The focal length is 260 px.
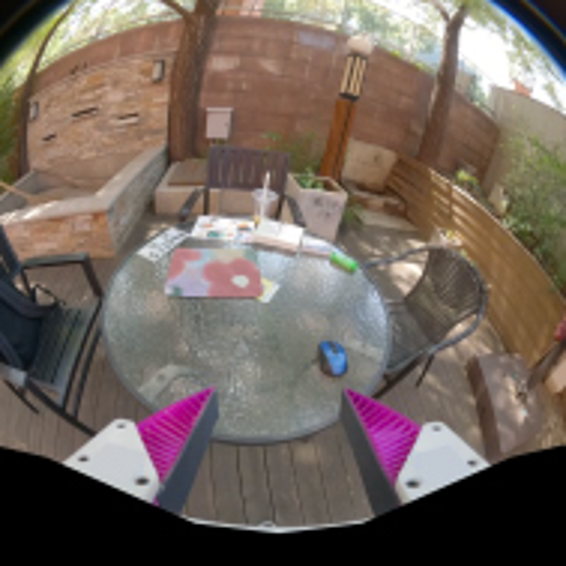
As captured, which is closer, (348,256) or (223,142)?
(348,256)

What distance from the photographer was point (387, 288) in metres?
2.016

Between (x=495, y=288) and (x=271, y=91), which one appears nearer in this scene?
(x=495, y=288)

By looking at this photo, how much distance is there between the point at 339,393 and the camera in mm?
495

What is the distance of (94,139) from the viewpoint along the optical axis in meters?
2.414

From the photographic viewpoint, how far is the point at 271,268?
2.498 ft

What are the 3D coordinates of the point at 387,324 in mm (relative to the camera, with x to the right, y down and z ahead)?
(290, 113, 679)

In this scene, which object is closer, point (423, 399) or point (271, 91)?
point (423, 399)

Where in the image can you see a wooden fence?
(513, 262)

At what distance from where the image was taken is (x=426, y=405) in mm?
1253

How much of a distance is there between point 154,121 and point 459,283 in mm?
3551

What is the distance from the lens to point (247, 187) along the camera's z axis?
1.500 metres

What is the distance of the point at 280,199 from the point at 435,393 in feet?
5.106

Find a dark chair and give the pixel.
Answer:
[28,315]

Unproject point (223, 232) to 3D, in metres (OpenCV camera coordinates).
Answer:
(-0.203, -0.175, 0.868)

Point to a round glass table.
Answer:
(244, 327)

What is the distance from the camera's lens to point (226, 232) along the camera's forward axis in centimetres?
86.7

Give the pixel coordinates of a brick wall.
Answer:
(154, 97)

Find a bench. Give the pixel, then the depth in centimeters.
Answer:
(244,178), 146.6 centimeters

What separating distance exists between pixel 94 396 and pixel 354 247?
2358 mm

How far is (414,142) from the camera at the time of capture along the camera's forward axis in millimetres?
3407

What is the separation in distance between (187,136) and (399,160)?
9.830 feet
